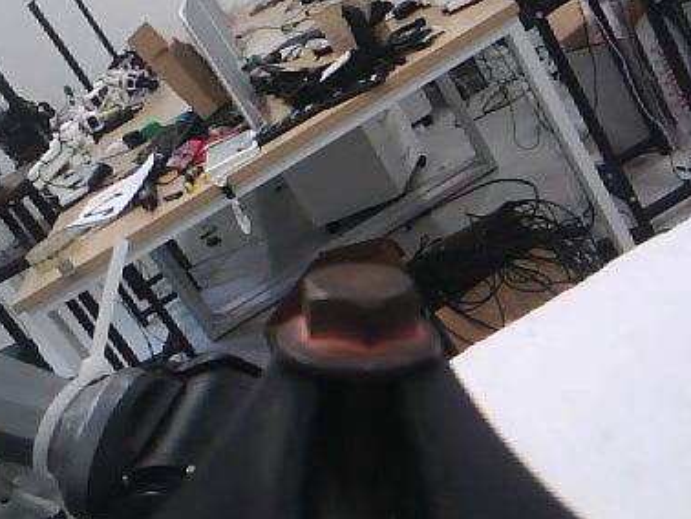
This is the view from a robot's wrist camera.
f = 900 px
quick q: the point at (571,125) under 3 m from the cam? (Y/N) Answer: Y
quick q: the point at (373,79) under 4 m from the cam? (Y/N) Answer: Y
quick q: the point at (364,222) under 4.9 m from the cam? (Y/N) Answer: Y
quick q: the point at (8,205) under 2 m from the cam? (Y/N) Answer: N
